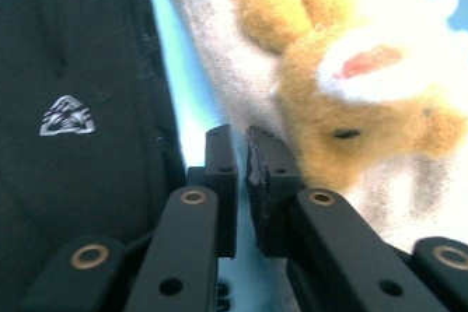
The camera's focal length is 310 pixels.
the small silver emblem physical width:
0.013 meters
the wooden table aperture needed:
not in the image
